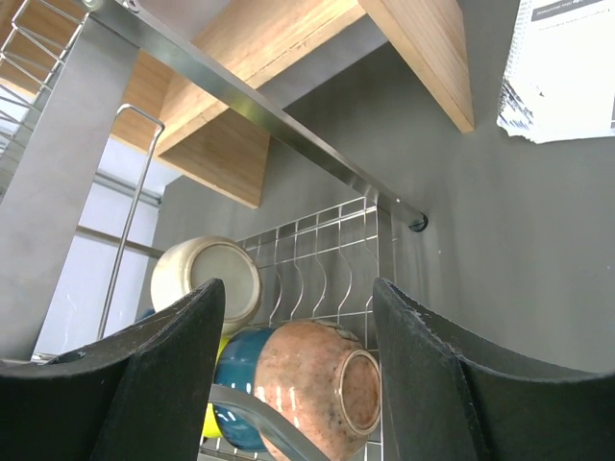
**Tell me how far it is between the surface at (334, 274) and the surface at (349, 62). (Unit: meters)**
Around 0.38 meters.

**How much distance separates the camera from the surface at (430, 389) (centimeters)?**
Around 8 centimeters.

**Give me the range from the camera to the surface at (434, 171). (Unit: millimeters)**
Around 454 millimeters.

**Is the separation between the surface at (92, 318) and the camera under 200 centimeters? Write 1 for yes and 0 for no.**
1

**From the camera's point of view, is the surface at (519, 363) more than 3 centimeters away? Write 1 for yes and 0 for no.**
1

